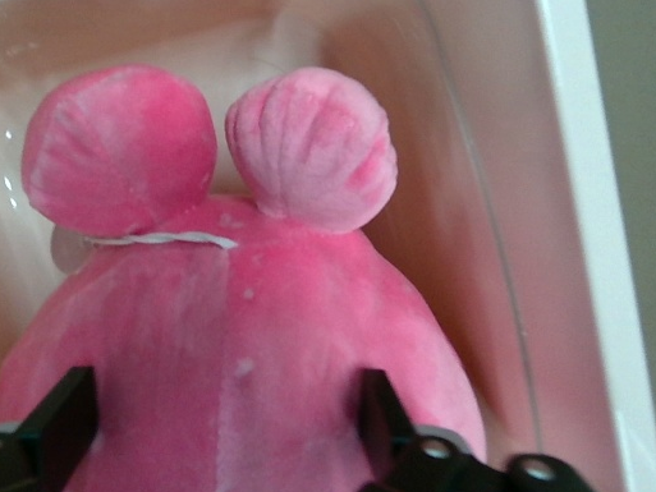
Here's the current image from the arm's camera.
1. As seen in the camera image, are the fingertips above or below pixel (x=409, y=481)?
above
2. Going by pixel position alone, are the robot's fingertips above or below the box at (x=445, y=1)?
below
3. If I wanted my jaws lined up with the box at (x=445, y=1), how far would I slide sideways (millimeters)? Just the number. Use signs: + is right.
67
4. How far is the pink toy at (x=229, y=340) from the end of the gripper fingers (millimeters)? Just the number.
22
